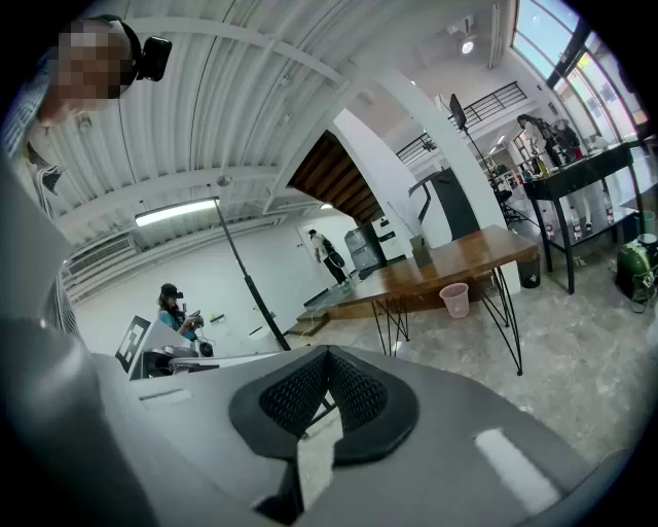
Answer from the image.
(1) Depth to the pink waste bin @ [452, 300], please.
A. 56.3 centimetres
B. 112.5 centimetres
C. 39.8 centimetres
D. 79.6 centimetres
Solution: B. 112.5 centimetres
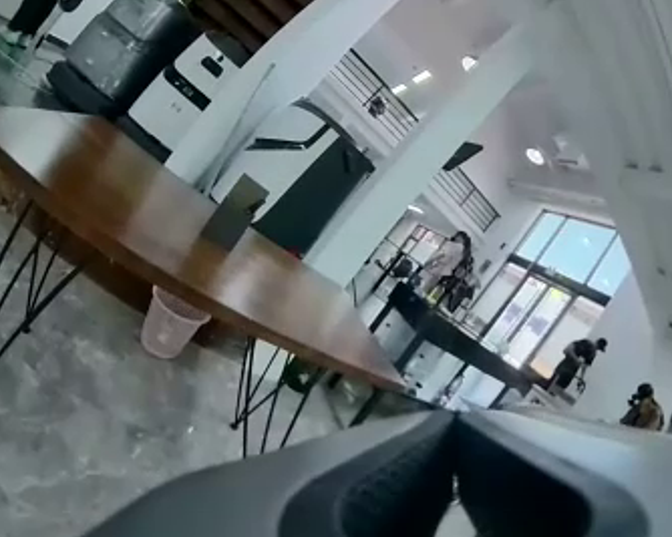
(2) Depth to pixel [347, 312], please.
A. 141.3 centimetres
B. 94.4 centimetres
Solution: B. 94.4 centimetres
